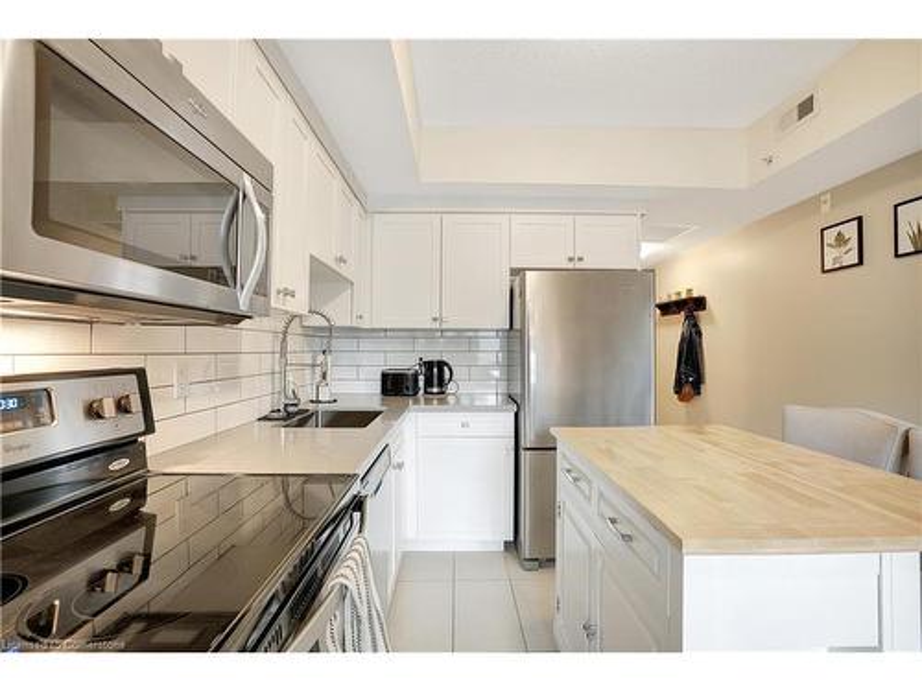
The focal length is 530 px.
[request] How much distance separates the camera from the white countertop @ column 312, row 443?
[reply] approx. 2.03 m
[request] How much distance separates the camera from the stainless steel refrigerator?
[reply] approx. 3.14 m
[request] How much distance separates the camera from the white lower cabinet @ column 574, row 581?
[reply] approx. 1.96 m
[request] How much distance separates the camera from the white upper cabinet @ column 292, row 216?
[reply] approx. 2.16 m
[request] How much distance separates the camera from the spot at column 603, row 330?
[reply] approx. 3.16 m
